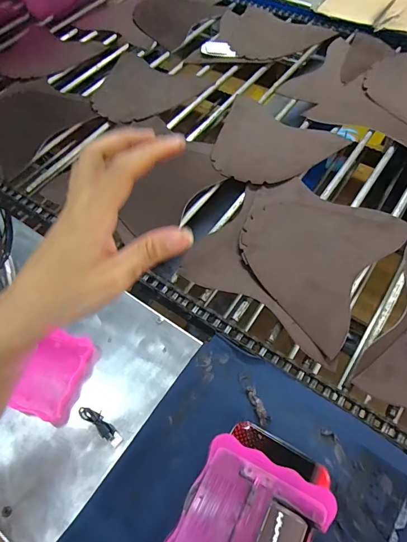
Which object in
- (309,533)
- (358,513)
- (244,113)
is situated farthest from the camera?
(244,113)

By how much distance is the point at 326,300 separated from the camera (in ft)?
1.739

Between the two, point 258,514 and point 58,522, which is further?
point 58,522

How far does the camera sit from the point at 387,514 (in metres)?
0.383

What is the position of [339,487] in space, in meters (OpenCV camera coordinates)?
(0.146, 0.234, 0.396)

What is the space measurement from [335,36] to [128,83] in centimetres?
50.6

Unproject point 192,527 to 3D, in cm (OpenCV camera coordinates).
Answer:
(-0.9, 19.8, 28.2)

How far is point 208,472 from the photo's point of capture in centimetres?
30.1

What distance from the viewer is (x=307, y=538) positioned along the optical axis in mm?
282

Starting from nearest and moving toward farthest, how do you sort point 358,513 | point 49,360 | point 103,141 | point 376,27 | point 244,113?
point 103,141
point 358,513
point 49,360
point 244,113
point 376,27

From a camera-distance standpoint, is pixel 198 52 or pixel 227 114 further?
pixel 198 52

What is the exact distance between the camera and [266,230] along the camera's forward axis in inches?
23.34

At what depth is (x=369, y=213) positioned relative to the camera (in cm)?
61.0

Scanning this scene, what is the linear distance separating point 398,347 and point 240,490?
1.037 feet

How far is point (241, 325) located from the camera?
1.720 ft

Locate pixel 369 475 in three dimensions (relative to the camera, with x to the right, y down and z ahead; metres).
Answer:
(0.182, 0.224, 0.402)

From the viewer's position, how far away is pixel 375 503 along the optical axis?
1.274 feet

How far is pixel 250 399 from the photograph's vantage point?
1.459 feet

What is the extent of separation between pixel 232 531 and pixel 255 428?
0.090 meters

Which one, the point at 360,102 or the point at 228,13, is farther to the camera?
the point at 228,13

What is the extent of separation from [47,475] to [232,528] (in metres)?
0.250

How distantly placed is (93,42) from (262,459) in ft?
3.366

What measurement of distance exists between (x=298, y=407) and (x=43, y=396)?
0.317 metres
